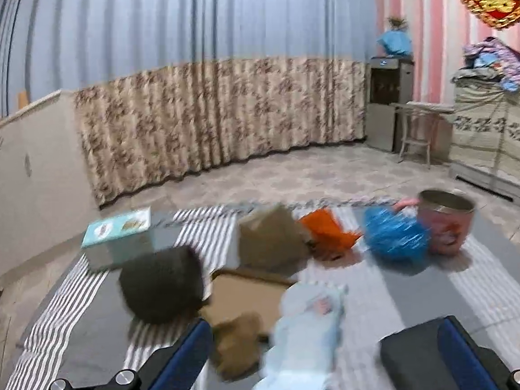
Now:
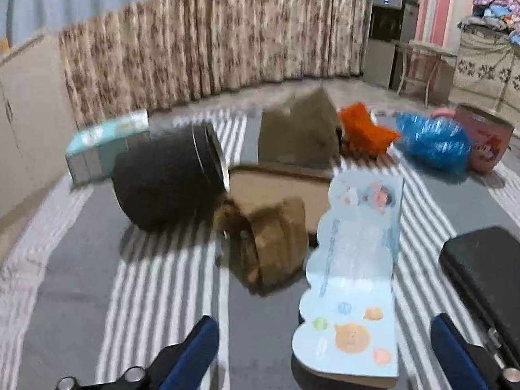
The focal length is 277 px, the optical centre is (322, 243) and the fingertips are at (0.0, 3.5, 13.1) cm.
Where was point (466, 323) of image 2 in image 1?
out of view
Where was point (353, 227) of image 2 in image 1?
[299, 331]
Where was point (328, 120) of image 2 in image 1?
[289, 233]
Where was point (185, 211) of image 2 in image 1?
[177, 309]
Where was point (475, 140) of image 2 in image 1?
[432, 229]
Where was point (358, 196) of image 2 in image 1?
[305, 306]
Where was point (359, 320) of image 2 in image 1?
out of view
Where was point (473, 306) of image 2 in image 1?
out of view
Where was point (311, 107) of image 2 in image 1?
[274, 222]
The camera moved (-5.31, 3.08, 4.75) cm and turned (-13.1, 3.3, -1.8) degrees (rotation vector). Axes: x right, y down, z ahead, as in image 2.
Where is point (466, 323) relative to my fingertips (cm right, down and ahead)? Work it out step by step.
Same point in image 1: out of view, so can't triangulate
Depth by eye ≈ 15.1 cm
Right of the camera ≈ 9.0 cm
Down from the camera ≈ 5.0 cm
Offset = (right, down, depth) - fingertips = (9.0, 5.0, 15.1) - (0.0, 3.5, 13.1) = (9.0, 1.5, 2.0) cm
Between the fingers? no
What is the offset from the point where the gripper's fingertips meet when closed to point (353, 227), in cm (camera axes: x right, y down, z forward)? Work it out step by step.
Same point in image 1: (299, 331)
Lens distortion: small
Corrected for the turn = (299, 331) rotated by (13.1, -3.3, 1.8) degrees = (282, 264)
Shift in x = 282 - 353 = -71 px
Pixels from centre = 282 - 322 = -40 px
Depth = (focal length · move right - pixels from centre · move ahead) / shift = (277 · (-5.31) - (-40) · 4.75) / (-71) = (-1470.87 - (-190)) / (-71) = -1280.87 / (-71) = 18.0 cm
Right of the camera = (x - centre x) · depth / focal length = (353 - 322) · 18.0 / 277 = 2.0 cm
Down from the camera = (y - centre y) · depth / focal length = (227 - 243) · 18.0 / 277 = -1.0 cm
Offset = (right, down, depth) - fingertips = (2.0, -1.0, 18.0) - (0.0, 3.5, 13.1) = (2.0, -4.5, 4.9) cm
Between the fingers? no
